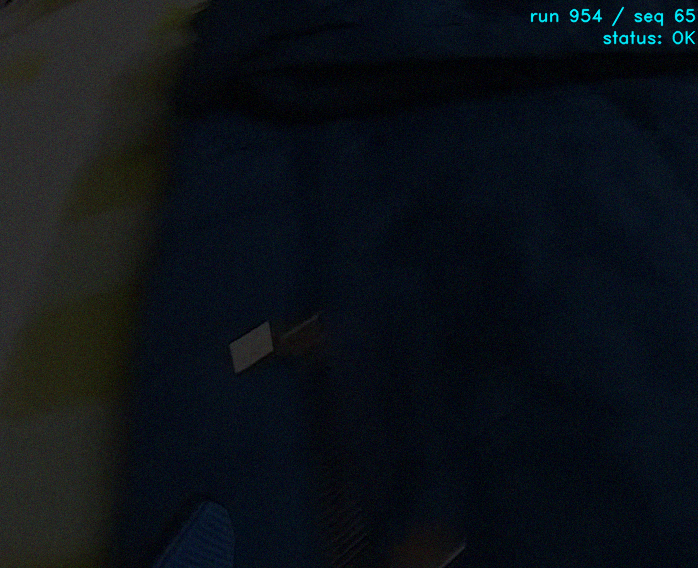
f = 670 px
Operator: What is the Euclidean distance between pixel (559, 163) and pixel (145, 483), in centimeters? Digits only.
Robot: 16.5
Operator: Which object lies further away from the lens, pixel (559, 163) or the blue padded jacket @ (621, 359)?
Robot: pixel (559, 163)
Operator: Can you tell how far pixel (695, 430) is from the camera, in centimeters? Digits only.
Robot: 13.5
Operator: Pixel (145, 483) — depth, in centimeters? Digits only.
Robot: 17.0
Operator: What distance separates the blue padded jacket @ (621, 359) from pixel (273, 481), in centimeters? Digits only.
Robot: 9.2
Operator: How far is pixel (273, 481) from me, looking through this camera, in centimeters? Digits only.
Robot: 16.1
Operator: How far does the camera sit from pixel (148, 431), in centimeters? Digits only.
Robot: 18.3
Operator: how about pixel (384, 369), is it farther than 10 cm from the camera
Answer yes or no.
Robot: Yes.
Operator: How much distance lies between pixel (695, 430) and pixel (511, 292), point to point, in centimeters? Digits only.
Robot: 6.5
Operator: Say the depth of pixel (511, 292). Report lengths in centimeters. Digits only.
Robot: 18.2
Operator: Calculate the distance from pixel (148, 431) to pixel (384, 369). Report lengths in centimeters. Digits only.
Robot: 7.0
